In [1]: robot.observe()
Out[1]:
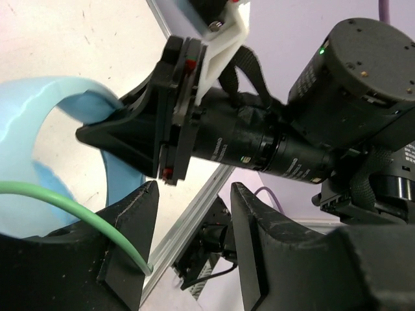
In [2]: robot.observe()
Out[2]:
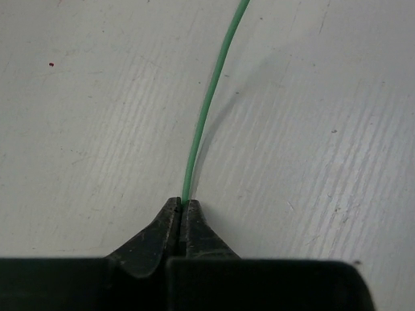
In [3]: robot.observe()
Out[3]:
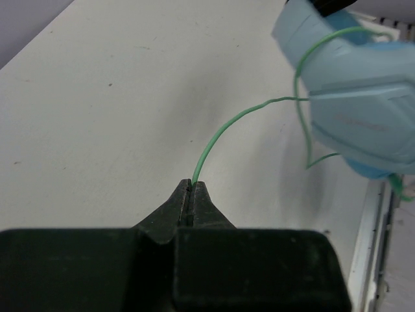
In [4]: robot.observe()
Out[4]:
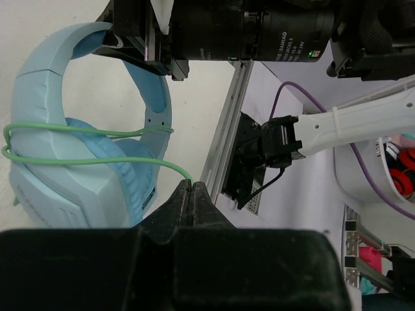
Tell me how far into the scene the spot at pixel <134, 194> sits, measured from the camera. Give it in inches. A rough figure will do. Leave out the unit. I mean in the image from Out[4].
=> 8
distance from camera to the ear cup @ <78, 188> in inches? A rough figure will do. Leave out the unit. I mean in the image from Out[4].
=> 6
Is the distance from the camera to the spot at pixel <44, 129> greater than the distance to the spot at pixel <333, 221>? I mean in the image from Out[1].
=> no
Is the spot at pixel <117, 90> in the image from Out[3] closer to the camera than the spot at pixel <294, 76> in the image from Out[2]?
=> no
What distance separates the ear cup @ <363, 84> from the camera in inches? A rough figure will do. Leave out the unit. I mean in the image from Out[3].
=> 7
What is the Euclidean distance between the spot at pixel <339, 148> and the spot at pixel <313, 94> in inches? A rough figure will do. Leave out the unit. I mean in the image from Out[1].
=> 2
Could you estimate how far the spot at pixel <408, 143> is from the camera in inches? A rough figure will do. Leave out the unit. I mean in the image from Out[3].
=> 7
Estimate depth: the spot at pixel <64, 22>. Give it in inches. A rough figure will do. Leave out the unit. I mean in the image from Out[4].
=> 15
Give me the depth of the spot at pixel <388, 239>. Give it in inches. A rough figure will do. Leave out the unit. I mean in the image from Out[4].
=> 38
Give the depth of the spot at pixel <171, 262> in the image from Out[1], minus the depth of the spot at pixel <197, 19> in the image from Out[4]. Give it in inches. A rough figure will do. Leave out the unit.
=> 13
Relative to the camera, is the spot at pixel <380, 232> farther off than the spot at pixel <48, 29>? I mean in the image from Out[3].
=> no
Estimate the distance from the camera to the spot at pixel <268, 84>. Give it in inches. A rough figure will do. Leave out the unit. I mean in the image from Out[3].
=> 19
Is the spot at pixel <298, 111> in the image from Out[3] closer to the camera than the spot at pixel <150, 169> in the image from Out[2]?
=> no
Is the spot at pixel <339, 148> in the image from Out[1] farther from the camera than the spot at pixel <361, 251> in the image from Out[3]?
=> no
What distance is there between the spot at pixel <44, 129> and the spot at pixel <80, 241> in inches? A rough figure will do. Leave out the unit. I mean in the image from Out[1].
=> 14
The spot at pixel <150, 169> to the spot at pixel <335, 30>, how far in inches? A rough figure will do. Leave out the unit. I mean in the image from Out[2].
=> 4
